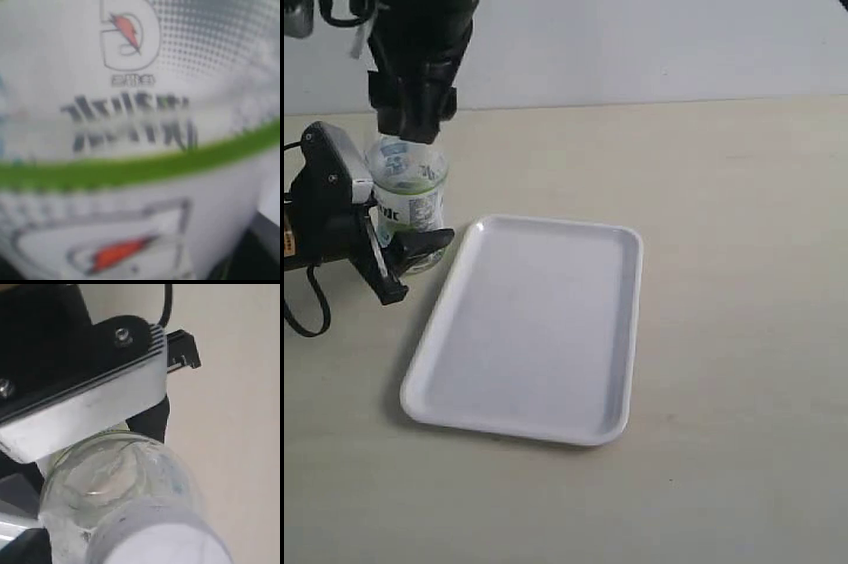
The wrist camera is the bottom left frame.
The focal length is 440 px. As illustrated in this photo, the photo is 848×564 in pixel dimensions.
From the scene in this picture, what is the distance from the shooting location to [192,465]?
38.3 centimetres

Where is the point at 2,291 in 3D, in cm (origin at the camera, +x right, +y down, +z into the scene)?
(-5.9, -5.7, 20.1)

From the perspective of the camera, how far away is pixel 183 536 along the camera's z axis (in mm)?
114

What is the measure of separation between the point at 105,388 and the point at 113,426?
0.026 meters

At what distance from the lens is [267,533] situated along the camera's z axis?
0.411 metres

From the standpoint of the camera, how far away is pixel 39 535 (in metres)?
0.111

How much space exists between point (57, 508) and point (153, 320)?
0.789 ft

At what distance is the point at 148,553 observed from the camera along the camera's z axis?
0.375 feet

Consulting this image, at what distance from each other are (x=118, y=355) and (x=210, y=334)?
25.2cm

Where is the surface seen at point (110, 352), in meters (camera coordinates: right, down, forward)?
(-0.011, -0.027, 0.167)

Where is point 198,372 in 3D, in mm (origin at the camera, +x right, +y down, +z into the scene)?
(52, -46, 394)

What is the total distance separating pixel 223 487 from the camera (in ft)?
1.294

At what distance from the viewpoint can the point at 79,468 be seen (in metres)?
0.175

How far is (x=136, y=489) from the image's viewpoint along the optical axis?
15.8cm

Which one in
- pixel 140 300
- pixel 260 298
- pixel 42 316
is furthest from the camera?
pixel 260 298

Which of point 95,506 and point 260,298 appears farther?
point 260,298

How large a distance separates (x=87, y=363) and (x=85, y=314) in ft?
0.165

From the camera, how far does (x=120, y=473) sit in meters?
0.164

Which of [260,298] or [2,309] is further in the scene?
[260,298]

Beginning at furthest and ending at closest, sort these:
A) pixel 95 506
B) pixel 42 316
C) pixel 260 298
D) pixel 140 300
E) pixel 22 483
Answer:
pixel 260 298 > pixel 140 300 > pixel 22 483 > pixel 42 316 > pixel 95 506

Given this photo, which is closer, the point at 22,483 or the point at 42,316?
the point at 42,316

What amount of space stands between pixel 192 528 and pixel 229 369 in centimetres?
31.3
